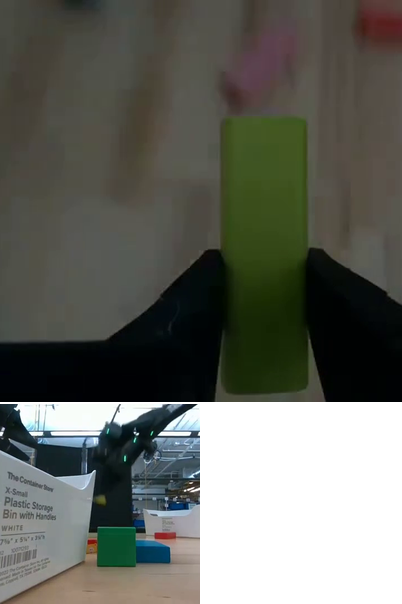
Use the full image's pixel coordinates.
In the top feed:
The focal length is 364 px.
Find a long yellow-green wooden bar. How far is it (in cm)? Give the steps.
Location: (265, 212)
Edge pixels: (222, 255), (306, 255)
Apparent size = 306 - 222 = 84 px
Actual size: about 2.4 cm
Depth = focal length * actual size / apparent size = 364 * 2.4 / 84 = 10.4 cm
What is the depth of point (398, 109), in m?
0.284
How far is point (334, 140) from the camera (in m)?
0.269
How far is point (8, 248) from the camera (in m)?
0.224
